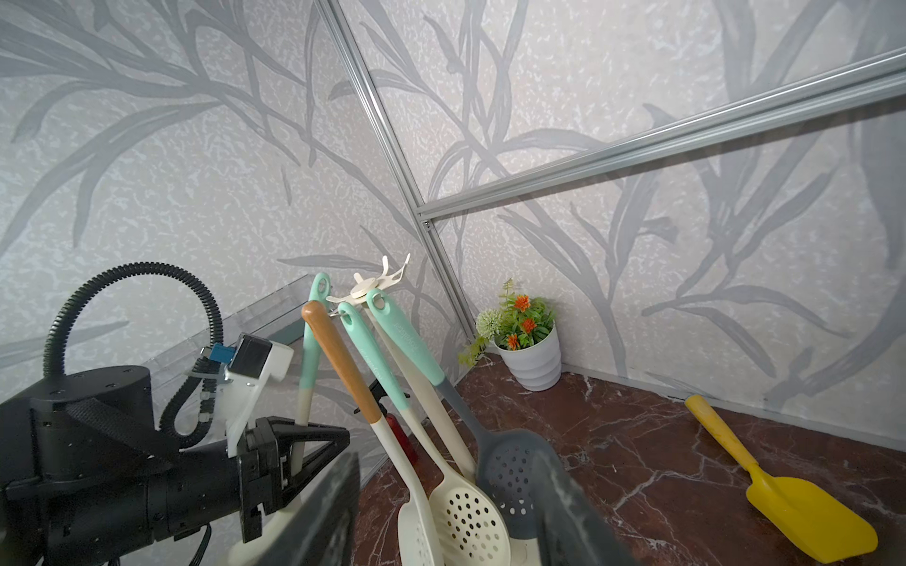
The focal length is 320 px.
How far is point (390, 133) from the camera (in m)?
0.742
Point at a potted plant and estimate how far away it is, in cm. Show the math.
Position in the image: (517, 327)
Endpoints: (477, 317), (560, 356)
Span in pixels = √((560 - 477)² + (356 - 317)²) = 92 px
True span ≈ 18.0 cm
Depth = focal length · true span / span in pixels = 320 · 18.0 / 92 = 62.6 cm
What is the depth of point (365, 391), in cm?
29.9
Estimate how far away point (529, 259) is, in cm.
64.9
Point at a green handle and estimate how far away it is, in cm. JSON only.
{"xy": [391, 319], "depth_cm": 26.8}
